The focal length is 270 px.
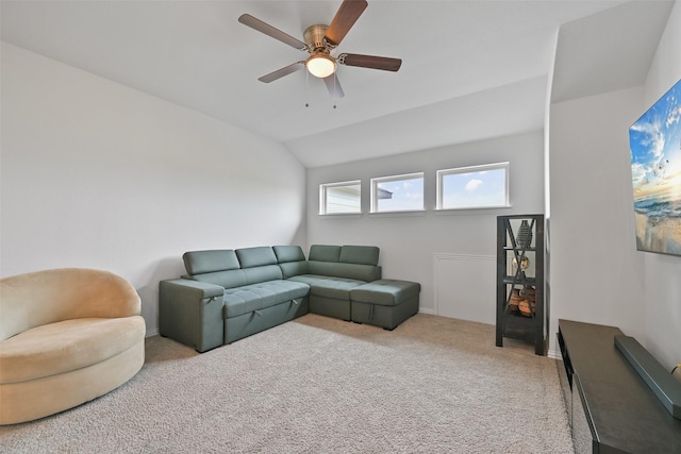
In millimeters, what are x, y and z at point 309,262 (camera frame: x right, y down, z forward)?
(-572, 639, 4945)

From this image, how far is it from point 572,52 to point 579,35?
119 millimetres

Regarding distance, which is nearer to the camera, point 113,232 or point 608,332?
point 608,332

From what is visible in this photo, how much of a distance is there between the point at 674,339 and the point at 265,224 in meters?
4.50

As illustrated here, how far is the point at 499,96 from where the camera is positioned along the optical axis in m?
3.02

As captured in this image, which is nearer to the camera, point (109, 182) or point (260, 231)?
point (109, 182)

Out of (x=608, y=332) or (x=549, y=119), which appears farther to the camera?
(x=549, y=119)

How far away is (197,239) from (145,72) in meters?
1.97

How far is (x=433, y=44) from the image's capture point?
2252mm

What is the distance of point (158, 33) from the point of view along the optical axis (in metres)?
2.19

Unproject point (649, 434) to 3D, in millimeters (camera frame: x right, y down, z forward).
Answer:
(1213, 814, 1065)

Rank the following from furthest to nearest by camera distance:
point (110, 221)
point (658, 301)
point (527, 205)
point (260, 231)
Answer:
point (260, 231) → point (527, 205) → point (110, 221) → point (658, 301)

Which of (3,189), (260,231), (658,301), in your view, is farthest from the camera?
(260,231)

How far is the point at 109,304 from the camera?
245 centimetres

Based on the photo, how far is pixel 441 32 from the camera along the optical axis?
212 centimetres

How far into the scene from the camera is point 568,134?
7.98 ft

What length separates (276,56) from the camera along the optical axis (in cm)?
245

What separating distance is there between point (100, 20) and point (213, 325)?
274cm

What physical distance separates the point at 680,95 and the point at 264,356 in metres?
3.36

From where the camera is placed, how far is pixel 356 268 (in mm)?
4367

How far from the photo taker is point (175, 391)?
6.74ft

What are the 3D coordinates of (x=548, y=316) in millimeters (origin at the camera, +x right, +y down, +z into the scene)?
(2128, 914, 2777)

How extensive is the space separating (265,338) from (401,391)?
5.49 ft
